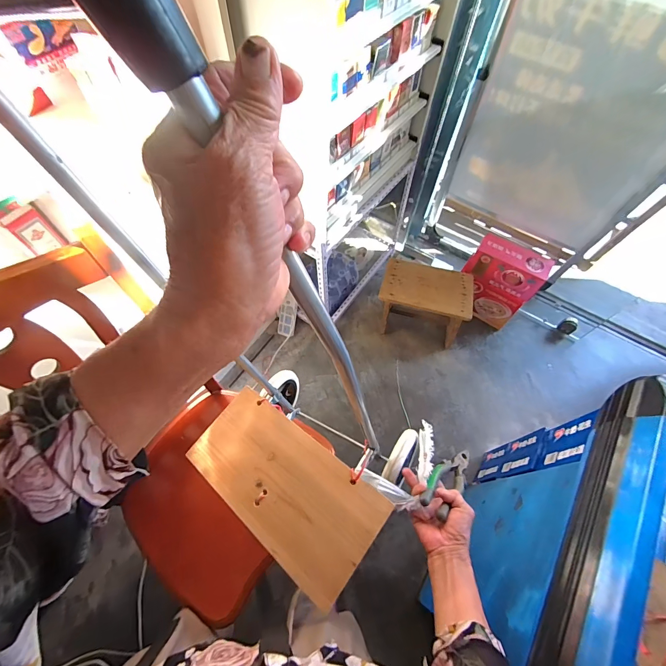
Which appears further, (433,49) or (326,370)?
(326,370)

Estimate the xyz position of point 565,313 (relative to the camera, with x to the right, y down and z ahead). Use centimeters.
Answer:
(102.7, -8.4, 152.0)

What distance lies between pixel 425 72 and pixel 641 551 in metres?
1.209

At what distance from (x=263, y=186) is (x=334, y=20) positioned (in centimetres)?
71.1

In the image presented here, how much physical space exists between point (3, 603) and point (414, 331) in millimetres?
1474

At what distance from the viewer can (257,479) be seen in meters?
0.594

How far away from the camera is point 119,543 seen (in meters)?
1.155

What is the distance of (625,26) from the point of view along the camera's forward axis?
850 mm

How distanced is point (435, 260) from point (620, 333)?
83.4 centimetres

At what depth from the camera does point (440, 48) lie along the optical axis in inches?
37.90

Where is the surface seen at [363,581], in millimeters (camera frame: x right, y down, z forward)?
(96, 790, 1097)

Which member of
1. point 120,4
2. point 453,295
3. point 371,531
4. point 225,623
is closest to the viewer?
point 120,4

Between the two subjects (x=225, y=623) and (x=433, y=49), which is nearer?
(x=225, y=623)

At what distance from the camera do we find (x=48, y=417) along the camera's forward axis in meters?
0.142

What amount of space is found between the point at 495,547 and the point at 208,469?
0.679 m

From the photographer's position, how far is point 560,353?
1.481 meters

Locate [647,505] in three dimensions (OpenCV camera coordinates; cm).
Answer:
(40.1, 22.0, 43.9)

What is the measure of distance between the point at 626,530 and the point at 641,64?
1137 mm

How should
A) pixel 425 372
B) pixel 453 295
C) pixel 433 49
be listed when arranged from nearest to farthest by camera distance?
pixel 433 49, pixel 453 295, pixel 425 372

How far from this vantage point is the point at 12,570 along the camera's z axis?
15.2 centimetres

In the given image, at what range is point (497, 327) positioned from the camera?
151.6cm

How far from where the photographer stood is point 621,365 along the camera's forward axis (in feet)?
4.619

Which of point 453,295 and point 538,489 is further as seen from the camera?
point 453,295
